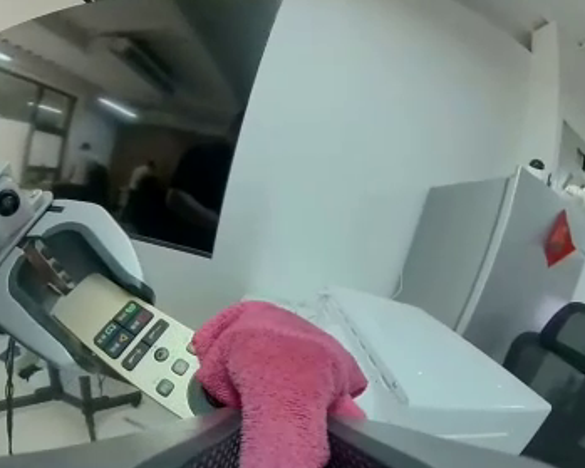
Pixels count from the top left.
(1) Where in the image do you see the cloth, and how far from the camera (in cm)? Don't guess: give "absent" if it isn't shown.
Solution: column 274, row 450, 6 cm
